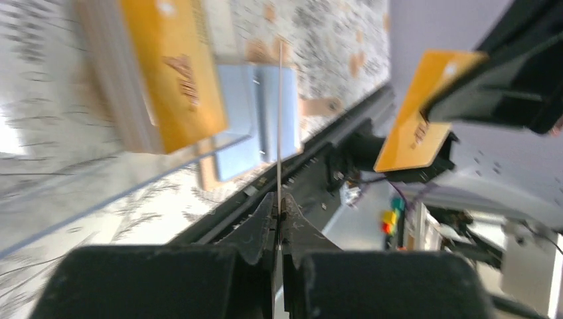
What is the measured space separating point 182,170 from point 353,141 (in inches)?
13.18

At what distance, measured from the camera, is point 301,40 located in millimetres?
341

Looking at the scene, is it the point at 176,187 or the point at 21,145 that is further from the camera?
the point at 176,187

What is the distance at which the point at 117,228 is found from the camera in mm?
183

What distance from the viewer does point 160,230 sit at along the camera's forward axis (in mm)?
209

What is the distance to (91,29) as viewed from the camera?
14.8 centimetres

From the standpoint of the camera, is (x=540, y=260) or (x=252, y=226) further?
(x=540, y=260)

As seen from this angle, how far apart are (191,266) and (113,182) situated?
0.174 metres

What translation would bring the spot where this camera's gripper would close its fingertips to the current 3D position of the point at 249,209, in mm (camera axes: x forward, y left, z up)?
(149, 33, -30)

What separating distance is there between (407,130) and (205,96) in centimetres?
13.3

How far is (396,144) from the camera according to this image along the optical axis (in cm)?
19.2

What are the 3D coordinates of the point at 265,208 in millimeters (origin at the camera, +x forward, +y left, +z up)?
(116, 7, -19)

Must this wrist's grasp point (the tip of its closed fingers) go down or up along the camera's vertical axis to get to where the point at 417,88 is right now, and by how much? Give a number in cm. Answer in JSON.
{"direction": "up", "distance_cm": 6.3}

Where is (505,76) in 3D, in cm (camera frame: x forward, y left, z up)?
(17.5, -13.8, 5.3)

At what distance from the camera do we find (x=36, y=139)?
0.144 meters

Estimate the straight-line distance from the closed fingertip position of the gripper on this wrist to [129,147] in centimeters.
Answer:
9.9

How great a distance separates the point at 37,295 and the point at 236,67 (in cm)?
20.3

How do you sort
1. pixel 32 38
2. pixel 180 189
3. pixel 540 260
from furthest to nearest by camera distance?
pixel 540 260 > pixel 180 189 > pixel 32 38

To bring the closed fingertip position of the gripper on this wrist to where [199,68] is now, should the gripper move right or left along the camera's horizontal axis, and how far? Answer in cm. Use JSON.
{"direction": "left", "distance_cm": 4.8}

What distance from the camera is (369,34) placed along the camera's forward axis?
53.9 cm

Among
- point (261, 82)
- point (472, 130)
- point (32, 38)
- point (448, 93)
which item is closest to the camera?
point (32, 38)

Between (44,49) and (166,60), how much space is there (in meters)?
0.059

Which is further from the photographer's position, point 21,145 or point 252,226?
point 21,145

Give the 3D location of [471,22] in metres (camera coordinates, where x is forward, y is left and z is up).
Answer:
(0.578, -0.386, 0.287)

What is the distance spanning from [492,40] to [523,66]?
0.079ft

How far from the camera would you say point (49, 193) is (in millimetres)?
151

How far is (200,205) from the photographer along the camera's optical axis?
0.783 feet
